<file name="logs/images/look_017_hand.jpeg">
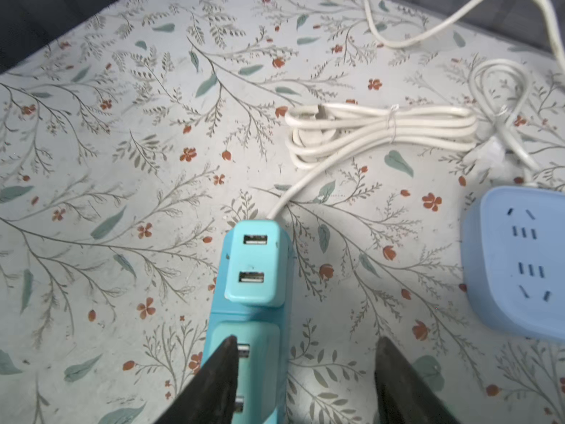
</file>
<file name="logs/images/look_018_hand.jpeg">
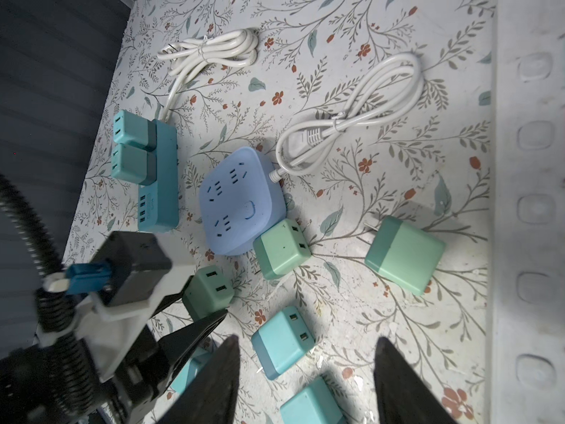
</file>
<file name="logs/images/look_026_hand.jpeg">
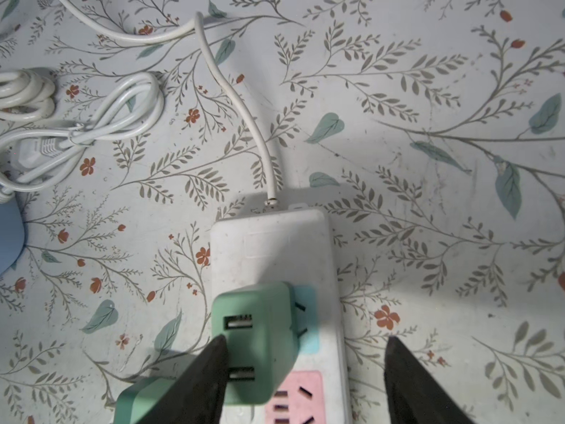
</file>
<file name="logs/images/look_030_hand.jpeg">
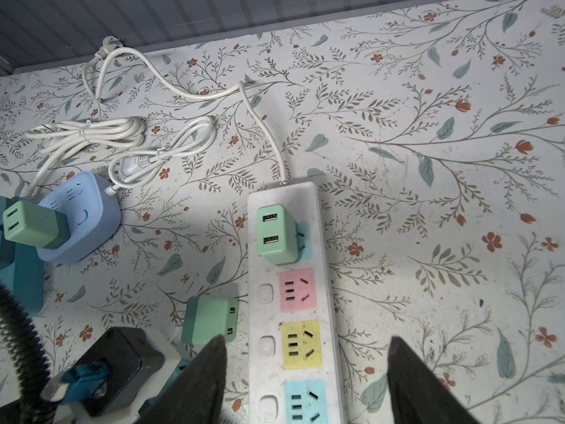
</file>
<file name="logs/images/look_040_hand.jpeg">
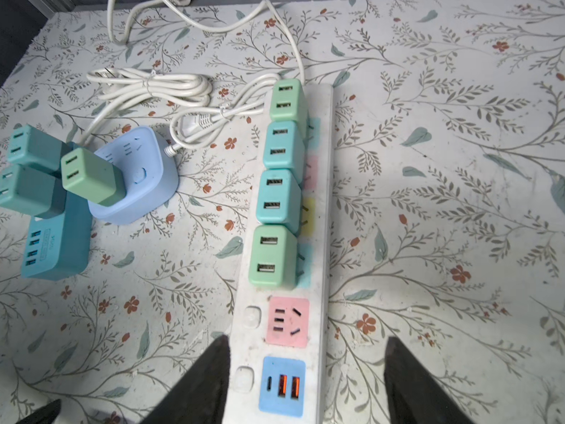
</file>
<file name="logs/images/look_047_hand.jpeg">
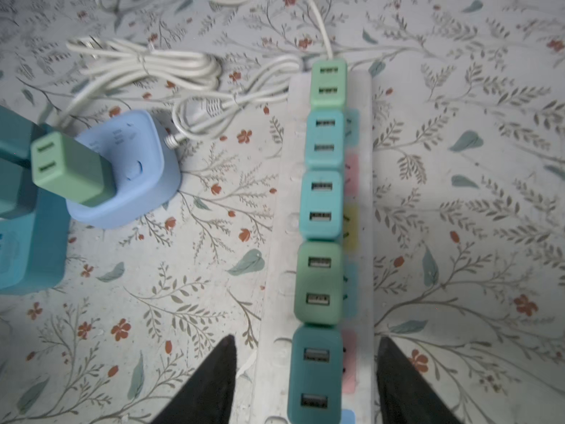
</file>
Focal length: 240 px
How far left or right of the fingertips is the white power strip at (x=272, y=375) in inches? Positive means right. -0.8
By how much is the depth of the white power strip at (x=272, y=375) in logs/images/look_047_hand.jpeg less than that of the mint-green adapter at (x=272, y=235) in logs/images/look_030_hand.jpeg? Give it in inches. 1.4
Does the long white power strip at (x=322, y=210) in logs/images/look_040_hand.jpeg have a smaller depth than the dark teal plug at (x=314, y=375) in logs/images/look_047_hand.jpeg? No.
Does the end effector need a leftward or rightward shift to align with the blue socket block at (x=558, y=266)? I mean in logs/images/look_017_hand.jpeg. right
